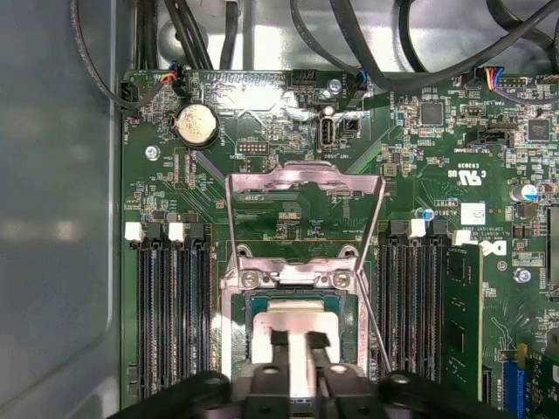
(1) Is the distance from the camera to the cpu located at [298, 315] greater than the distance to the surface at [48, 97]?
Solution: yes
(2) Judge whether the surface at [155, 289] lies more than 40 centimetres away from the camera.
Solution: no
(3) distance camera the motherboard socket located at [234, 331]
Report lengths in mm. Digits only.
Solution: 179
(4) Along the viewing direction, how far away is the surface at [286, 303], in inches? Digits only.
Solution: 6.9
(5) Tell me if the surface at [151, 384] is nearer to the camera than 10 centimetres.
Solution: no
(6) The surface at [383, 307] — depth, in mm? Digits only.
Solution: 181
